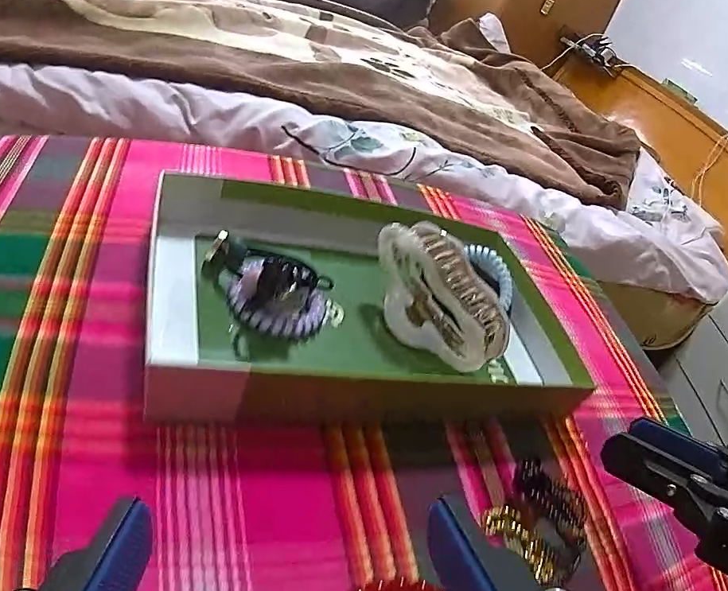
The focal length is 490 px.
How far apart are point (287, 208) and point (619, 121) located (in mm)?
1928

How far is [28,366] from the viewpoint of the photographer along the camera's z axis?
0.566 feet

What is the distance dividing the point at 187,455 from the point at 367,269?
17.6cm

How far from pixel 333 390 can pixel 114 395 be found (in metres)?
0.092

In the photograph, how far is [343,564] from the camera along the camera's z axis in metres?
0.166

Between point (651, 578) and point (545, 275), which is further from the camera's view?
point (545, 275)

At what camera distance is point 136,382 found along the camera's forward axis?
19.0 centimetres

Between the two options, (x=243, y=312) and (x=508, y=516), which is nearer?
(x=508, y=516)

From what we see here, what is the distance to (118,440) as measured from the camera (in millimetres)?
167

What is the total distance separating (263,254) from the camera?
282 millimetres

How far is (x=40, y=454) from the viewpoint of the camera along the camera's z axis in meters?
0.148

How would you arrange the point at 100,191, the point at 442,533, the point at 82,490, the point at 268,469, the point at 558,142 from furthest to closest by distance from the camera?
the point at 558,142, the point at 100,191, the point at 268,469, the point at 82,490, the point at 442,533

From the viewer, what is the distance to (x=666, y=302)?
0.957 meters

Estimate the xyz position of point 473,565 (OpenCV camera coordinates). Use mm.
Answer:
(24, 53, 87)

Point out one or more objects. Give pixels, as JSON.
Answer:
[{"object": "tray", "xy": [192, 364]}]

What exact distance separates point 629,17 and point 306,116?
2096 mm

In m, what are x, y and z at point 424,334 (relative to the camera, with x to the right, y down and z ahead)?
(0.034, 0.021, 0.271)

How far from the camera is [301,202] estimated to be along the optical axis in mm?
301
